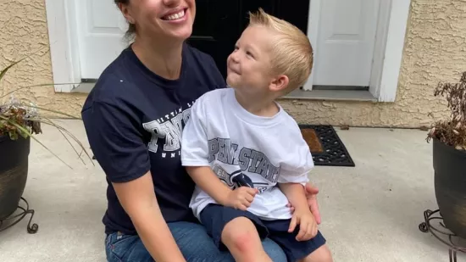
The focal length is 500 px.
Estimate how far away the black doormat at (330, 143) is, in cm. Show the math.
Endpoints: (299, 125), (354, 166)
Real span: about 38.4 cm
Span in the image = sqrt((354 - 299)^2 + (166 - 125)^2) = 69 px
Depth = focal length * real span / span in the image = 500 * 38.4 / 69 = 278.3 cm
